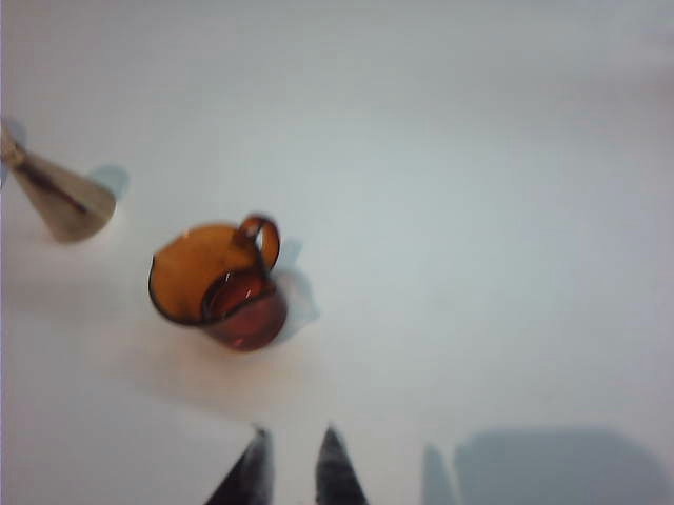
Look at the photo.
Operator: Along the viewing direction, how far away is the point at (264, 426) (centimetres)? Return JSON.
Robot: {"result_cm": 25.9}
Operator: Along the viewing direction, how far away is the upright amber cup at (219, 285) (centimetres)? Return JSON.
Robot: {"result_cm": 28.9}
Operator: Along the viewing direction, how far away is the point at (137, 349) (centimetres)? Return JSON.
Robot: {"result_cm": 29.7}
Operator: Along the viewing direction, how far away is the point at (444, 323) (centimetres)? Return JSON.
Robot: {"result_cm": 27.0}
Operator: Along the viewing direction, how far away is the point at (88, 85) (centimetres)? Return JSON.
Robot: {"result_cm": 43.9}
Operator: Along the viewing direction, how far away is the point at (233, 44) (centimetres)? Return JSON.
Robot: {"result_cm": 43.3}
